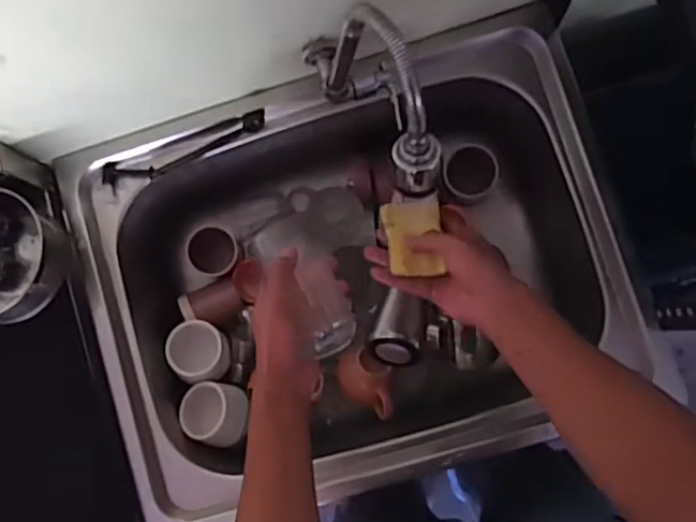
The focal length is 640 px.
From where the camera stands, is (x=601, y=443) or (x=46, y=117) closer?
(x=601, y=443)

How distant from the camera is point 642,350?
72.4 cm

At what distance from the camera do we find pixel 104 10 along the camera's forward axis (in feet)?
1.788

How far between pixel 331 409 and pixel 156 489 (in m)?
0.266

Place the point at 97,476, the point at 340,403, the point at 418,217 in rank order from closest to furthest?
the point at 418,217 → the point at 97,476 → the point at 340,403

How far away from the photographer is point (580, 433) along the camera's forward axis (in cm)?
47.8

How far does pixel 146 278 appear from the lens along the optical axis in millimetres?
821

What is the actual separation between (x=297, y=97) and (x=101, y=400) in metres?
0.423

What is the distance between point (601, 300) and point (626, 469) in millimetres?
329

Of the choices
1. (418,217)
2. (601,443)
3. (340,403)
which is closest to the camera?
(601,443)

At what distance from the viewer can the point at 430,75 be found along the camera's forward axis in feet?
2.496

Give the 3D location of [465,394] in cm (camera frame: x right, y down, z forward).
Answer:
(15.0, 17.0, 81.7)

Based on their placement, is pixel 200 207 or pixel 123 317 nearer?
pixel 123 317

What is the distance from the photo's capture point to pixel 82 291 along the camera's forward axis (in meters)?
0.746

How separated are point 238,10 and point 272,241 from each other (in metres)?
0.223

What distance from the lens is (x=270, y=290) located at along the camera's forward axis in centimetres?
59.9

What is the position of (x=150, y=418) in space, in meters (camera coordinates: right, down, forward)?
(-0.235, 0.187, 0.747)

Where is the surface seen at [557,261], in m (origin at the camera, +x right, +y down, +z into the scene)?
(0.277, 0.001, 0.864)

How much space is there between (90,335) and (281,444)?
32.7cm

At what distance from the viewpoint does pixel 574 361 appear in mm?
524

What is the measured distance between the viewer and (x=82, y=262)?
29.66 inches

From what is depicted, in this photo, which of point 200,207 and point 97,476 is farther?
point 200,207

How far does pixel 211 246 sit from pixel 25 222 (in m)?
0.233
